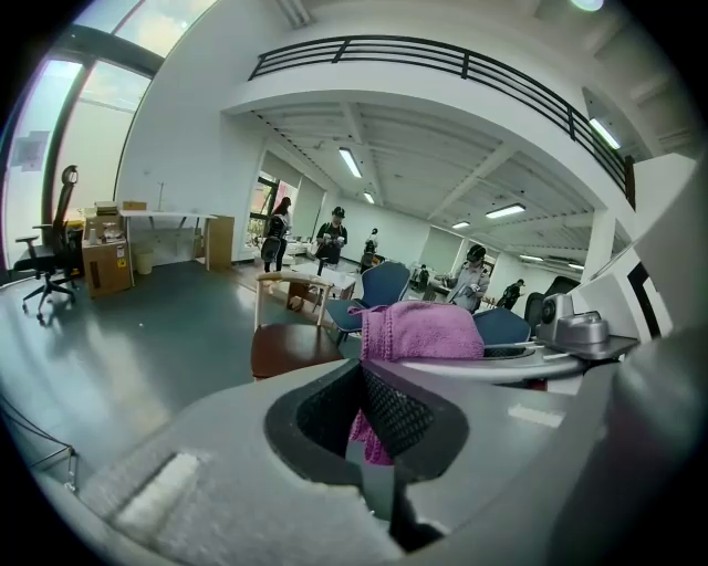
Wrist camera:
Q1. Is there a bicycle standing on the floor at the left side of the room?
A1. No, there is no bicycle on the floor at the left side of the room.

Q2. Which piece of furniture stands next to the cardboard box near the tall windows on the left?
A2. A black office chair stands next to the cardboard box.

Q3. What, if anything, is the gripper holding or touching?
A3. The gripper appears to be touching or holding a purple cloth.

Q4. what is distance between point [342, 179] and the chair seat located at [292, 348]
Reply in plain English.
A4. The chair seat located at [292, 348] lies at a distance from point [342, 179] of about 5.36 metres.

